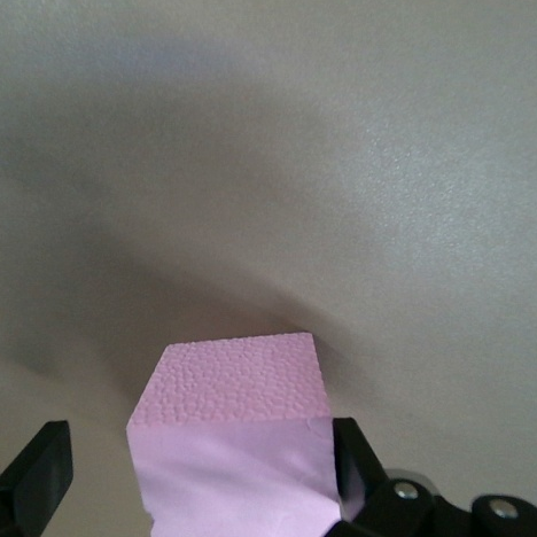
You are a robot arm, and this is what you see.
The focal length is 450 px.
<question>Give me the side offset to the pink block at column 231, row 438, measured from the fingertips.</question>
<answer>Right: 0.4 in.</answer>
